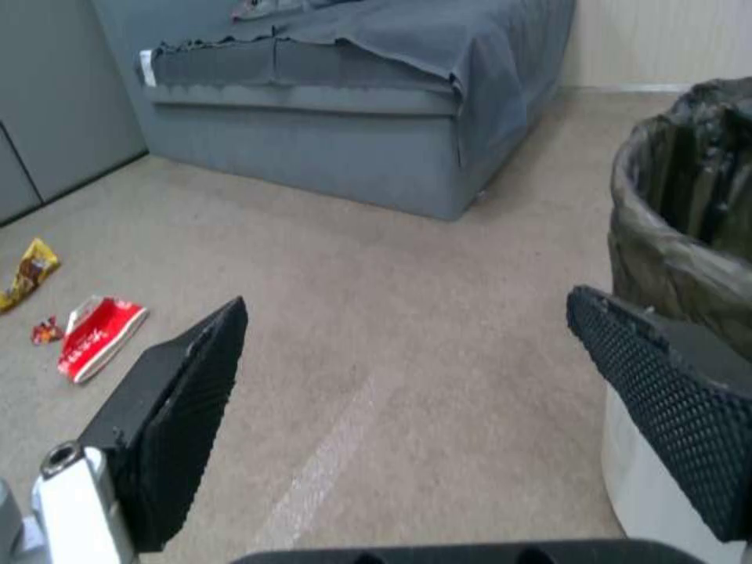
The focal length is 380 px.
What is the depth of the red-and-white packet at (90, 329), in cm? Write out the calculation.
Actual size ≈ 10.9 cm
Opposite edges: (71, 312), (116, 351)
Size in pixels = √((116 − 71)² + (351 − 312)²) = 60 px
Depth = focal length × actual size / size in pixels = 380 × 10.9 / 60 = 69.0 cm
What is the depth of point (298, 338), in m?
0.62
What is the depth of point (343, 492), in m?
0.43
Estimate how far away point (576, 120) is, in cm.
109.3
